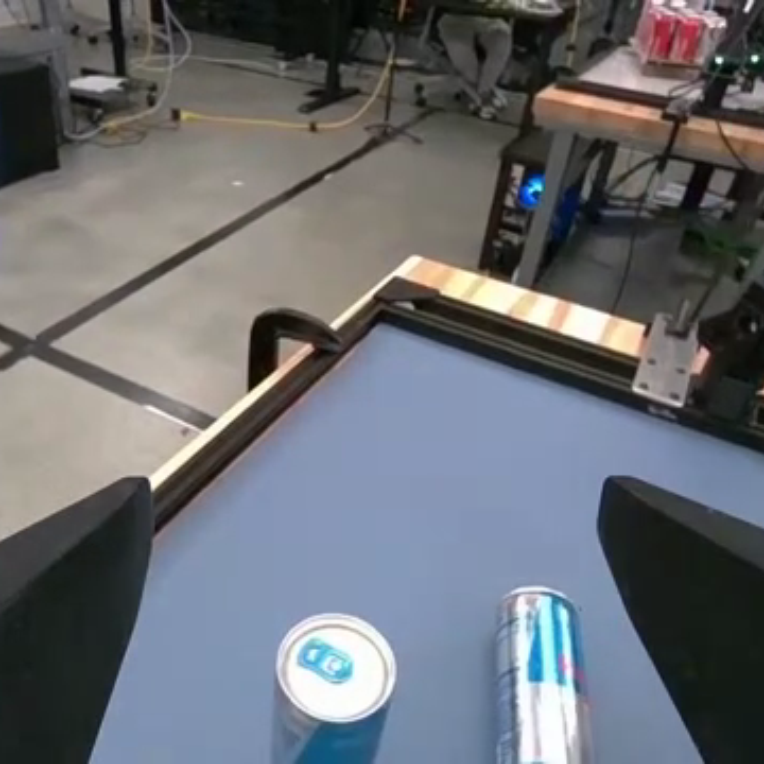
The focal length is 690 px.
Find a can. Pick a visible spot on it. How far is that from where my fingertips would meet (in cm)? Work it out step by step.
Where the fingertips would meet: at (377, 509), depth ≈ 11.0 cm
Can: at (334, 661), depth ≈ 29.7 cm
Forward = object depth - fingertip depth = 29.7 - 11.0 = 18.7 cm
Right of the fingertips ≈ -0.1 cm
Down from the fingertips ≈ 9.9 cm
Total distance = √(forward² + right² + down²) = √(18.7² + (-0.1)² + 9.9²) = 21.2 cm
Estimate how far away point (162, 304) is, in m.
2.360
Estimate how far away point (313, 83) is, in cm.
520.6
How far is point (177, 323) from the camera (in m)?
2.260
